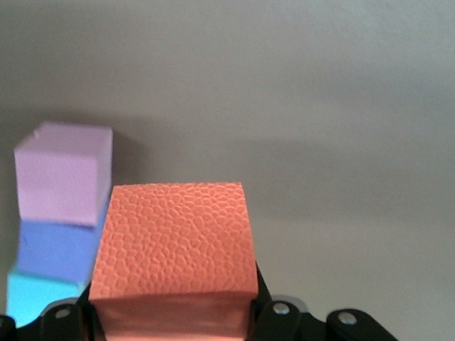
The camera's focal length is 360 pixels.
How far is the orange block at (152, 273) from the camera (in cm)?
12.2
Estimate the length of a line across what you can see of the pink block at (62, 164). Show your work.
Actual span ≈ 8.4 cm
Edges: (58, 222), (66, 124)
Span in the image = √((66 - 58)² + (222 - 124)²) = 98 px
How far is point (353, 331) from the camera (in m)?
0.100
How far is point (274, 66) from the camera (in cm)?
30.1
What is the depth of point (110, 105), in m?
0.308
